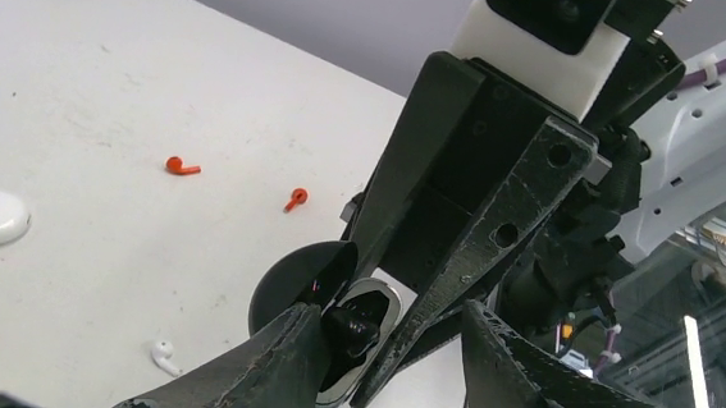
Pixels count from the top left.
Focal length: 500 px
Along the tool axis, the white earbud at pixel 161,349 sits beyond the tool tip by 0.108 m.
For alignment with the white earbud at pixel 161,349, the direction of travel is left.
